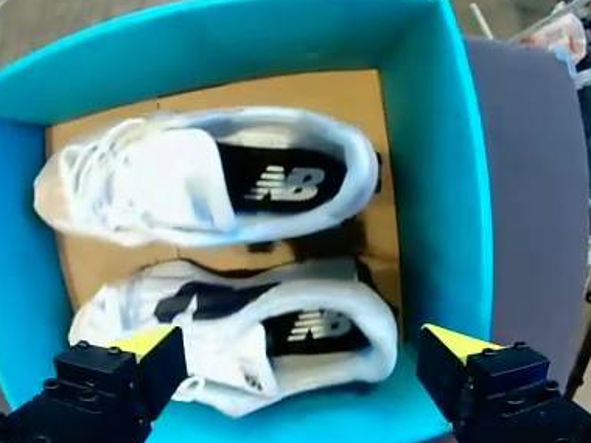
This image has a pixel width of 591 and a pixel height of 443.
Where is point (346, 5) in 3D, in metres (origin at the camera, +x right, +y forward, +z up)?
(0.029, 0.161, 0.127)

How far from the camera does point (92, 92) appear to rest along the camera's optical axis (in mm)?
221

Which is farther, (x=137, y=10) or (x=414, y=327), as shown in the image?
(x=137, y=10)

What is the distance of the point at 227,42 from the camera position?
195 mm

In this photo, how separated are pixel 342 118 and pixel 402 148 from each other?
0.062m

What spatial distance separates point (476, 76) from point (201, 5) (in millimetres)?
303

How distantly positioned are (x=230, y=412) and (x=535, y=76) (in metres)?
0.490

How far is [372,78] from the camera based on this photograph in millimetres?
286

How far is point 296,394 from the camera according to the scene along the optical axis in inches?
10.24

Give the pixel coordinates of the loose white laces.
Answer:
[97, 163]

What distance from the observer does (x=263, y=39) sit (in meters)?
0.199

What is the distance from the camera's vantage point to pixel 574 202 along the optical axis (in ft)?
1.072

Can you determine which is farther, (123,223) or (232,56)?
(232,56)

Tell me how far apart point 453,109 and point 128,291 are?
274 mm

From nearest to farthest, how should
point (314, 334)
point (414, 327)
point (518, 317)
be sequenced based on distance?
point (314, 334)
point (414, 327)
point (518, 317)

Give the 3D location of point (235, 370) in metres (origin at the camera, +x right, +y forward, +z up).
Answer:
(-0.039, 0.197, -0.098)

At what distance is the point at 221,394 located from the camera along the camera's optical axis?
20.9 centimetres

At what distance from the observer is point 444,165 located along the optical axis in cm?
20.1
